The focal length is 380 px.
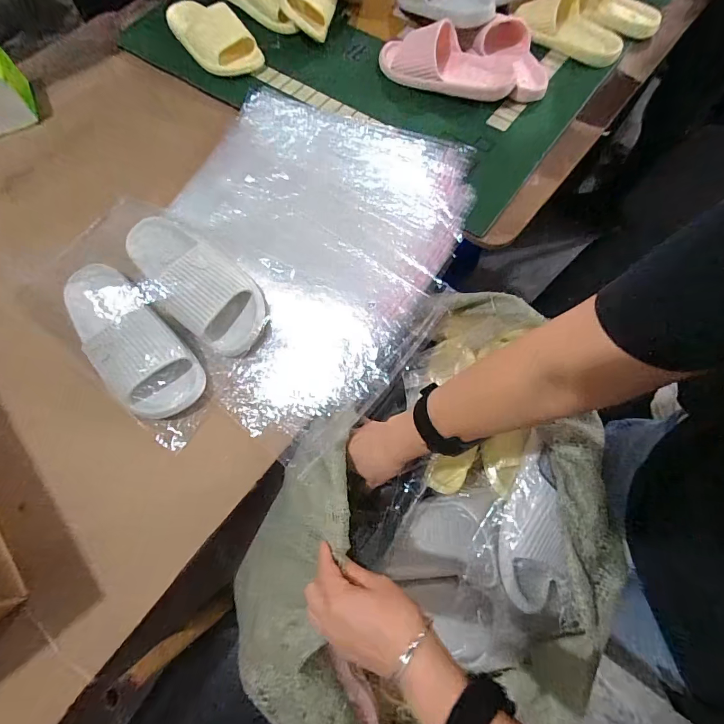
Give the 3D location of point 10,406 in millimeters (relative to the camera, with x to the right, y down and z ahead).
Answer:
(-481, 61, 525)

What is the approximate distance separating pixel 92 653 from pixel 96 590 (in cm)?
6.1

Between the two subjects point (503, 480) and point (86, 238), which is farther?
point (86, 238)

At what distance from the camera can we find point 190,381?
0.51 m

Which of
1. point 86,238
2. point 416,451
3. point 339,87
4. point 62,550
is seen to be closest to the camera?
point 416,451

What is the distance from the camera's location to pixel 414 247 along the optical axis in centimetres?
56.1

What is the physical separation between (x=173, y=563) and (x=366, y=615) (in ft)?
0.90

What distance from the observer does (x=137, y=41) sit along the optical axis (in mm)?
817

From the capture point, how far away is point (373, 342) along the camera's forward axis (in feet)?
1.69

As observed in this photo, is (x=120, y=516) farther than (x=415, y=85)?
No

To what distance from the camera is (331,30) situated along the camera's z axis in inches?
31.23

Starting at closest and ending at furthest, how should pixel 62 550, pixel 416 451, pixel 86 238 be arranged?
1. pixel 416 451
2. pixel 62 550
3. pixel 86 238

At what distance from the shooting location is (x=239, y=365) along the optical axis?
1.729 ft

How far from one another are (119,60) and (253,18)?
0.29m

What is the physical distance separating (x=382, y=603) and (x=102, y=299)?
1.530ft

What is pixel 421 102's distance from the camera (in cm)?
72.0

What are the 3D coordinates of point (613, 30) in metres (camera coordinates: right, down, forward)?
(0.526, -0.692, 0.800)

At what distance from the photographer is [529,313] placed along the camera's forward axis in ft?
1.77

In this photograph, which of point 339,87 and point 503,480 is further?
point 339,87

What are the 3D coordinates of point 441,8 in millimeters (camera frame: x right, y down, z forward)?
(155, -689, 745)

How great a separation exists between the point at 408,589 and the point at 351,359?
310 mm

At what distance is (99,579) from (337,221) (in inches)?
21.87

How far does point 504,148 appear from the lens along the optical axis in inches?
27.08
